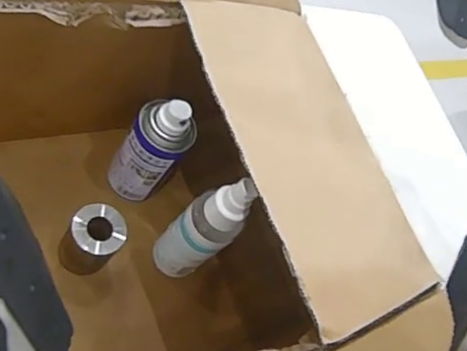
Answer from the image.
Question: If a robot wrongly reported which side of the short steel cylinder at (93,240) the white spray bottle at (194,233) is on, what did it report, left or right?
Answer: left

Question: To move the short steel cylinder at (93,240) away from the middle of the image, do I slide it right or left?
Answer: left

